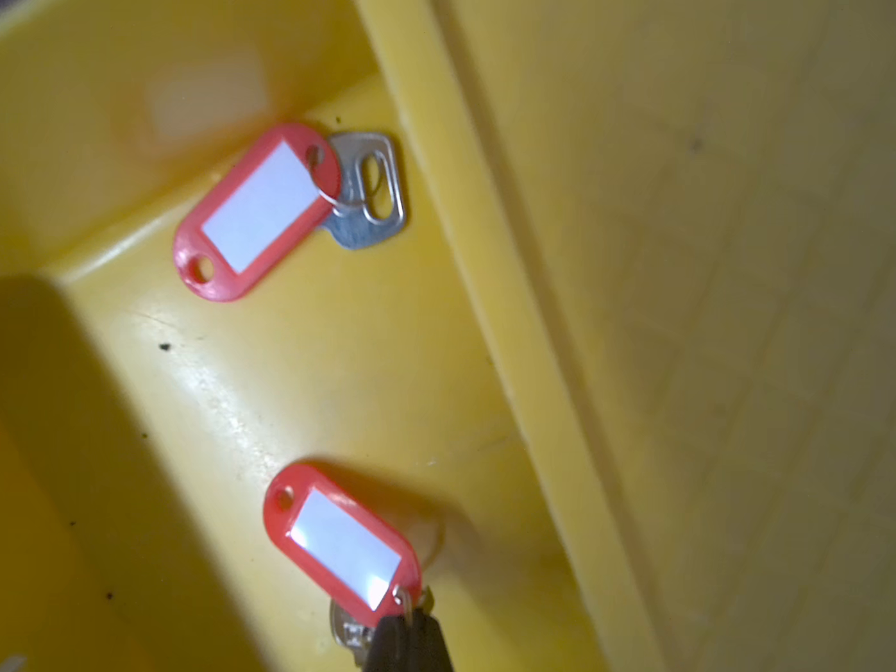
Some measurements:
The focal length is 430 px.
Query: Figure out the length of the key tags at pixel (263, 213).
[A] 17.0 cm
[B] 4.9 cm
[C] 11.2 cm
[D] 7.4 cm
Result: B
